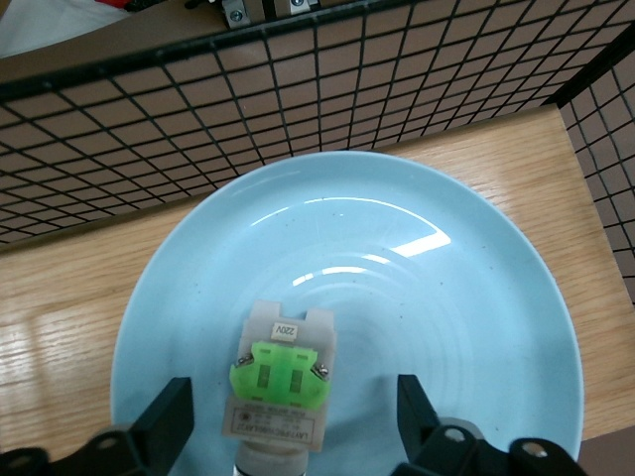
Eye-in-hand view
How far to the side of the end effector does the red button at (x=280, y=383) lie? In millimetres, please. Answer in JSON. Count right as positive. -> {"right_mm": -4}
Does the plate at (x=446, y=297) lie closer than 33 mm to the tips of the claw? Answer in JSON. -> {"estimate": false}
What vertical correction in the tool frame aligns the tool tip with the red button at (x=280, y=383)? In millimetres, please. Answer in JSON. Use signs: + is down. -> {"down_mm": -12}
